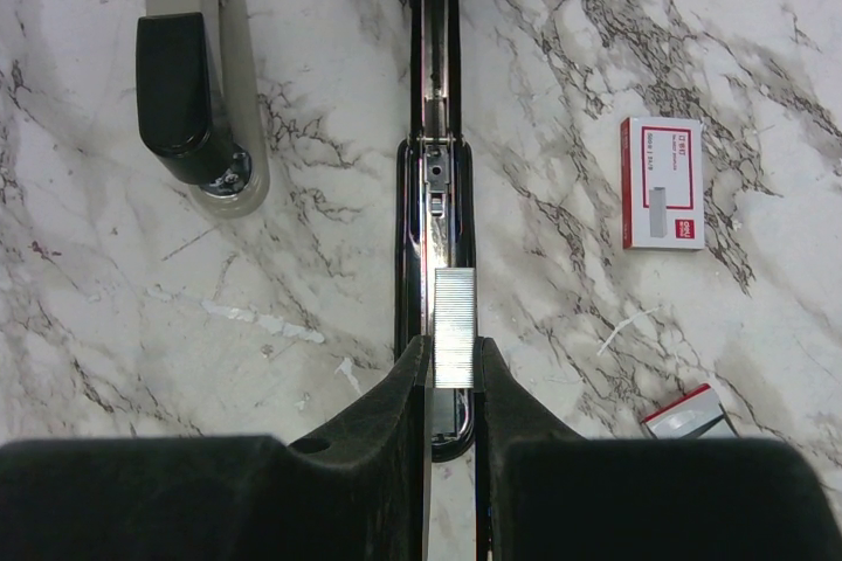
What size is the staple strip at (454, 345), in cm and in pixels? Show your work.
Actual size ~ 3.7 cm
Edge pixels: (454, 268), (454, 388)
Size in pixels = 388 - 268 = 120 px
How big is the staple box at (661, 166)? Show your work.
Actual size ~ 6.8 cm
Edge pixels: (660, 117), (663, 247)
Size in pixels = sqrt((663 - 660)**2 + (247 - 117)**2) = 130 px
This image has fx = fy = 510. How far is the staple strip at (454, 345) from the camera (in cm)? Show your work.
Distance = focal length * actual size / size in pixels = 510 * 3.7 / 120 = 15.7 cm
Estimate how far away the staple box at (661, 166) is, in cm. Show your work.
Distance = focal length * actual size / size in pixels = 510 * 6.8 / 130 = 26.7 cm
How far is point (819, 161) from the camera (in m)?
0.278
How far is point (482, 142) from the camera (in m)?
0.263
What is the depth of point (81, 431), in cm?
23.3
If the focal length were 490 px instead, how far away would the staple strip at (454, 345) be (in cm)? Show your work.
Distance = focal length * actual size / size in pixels = 490 * 3.7 / 120 = 15.1 cm
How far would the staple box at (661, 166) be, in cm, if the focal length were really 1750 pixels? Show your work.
Distance = focal length * actual size / size in pixels = 1750 * 6.8 / 130 = 91.5 cm
